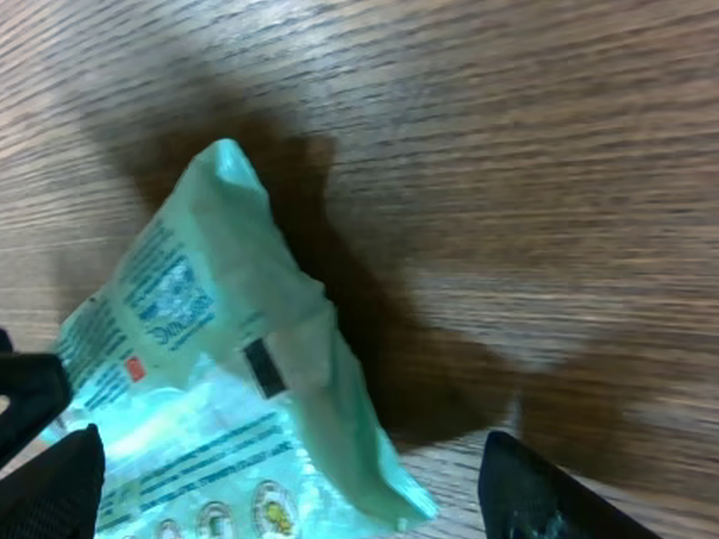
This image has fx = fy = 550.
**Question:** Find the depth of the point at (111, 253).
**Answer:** 15.6 cm.

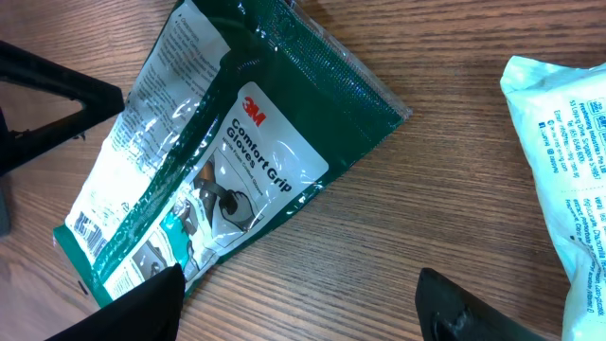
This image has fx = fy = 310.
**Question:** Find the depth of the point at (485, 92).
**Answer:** 12.2 cm.

